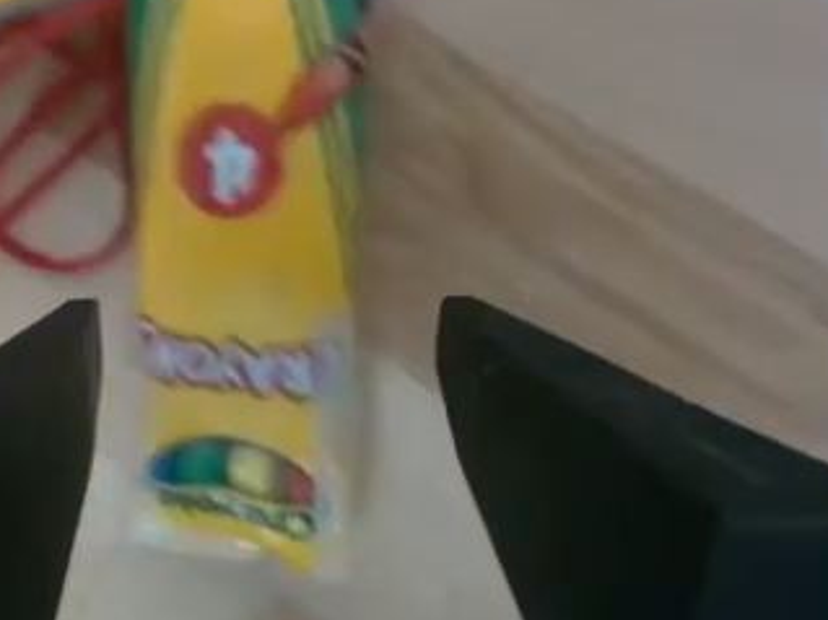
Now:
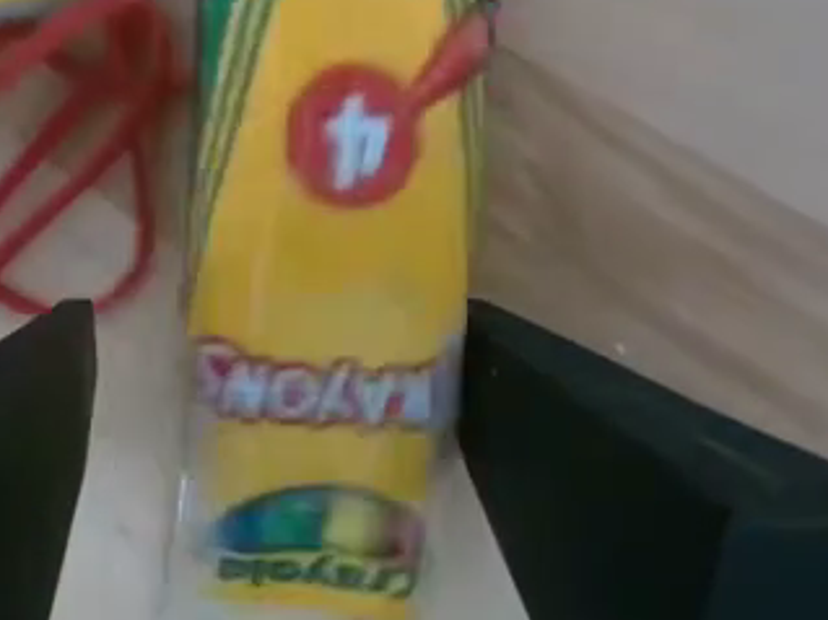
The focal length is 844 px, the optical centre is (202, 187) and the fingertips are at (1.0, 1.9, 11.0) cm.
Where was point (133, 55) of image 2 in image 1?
[118, 47]
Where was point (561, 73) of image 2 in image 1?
[472, 57]
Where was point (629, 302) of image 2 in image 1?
[537, 254]
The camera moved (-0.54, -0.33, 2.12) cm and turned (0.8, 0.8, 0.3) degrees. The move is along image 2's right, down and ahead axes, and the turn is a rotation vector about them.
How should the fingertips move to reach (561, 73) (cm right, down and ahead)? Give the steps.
In image 1: (472, 57)
Lens distortion: small
With the camera's turn undone = (472, 57) rotated by (-0.8, -0.8, -0.3) degrees = (458, 68)
Shift in x = 458 − 561 = -103 px
Pixels from centre = 458 − 202 = 256 px
Depth = (focal length × move right − pixels from centre × move ahead) ÷ shift = (844 × (-0.54) − 256 × 2.12) ÷ (-103) = (-455.76 − 542.72) ÷ (-103) = -998.48 ÷ (-103) = 9.7 cm
Right of the camera = (x − centre x) × depth ÷ focal length = (561 − 202) × 9.7 ÷ 844 = 4.1 cm
Down from the camera = (y − centre y) × depth ÷ focal length = (73 − 187) × 9.7 ÷ 844 = -1.3 cm
From the fingertips = (right, down, depth) − fingertips = (4.1, -1.3, 9.7) − (1.0, 1.9, 11.0) = (3.1, -3.2, -1.3) cm
Between the fingers? no
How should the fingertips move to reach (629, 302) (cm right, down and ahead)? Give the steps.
In image 1: (537, 254)
Lens distortion: small
With the camera's turn undone = (537, 254) rotated by (-0.8, -0.8, -0.3) degrees = (524, 264)
Shift in x = 524 − 629 = -105 px
Pixels from centre = 524 − 202 = 322 px
Depth = (focal length × move right − pixels from centre × move ahead) ÷ shift = (844 × (-0.54) − 322 × 2.12) ÷ (-105) = (-455.76 − 682.64) ÷ (-105) = -1138.4 ÷ (-105) = 10.8 cm
Right of the camera = (x − centre x) × depth ÷ focal length = (629 − 202) × 10.8 ÷ 844 = 5.5 cm
Down from the camera = (y − centre y) × depth ÷ focal length = (302 − 187) × 10.8 ÷ 844 = 1.5 cm
From the fingertips = (right, down, depth) − fingertips = (5.5, 1.5, 10.8) − (1.0, 1.9, 11.0) = (4.5, -0.4, -0.2) cm
Between the fingers? maybe
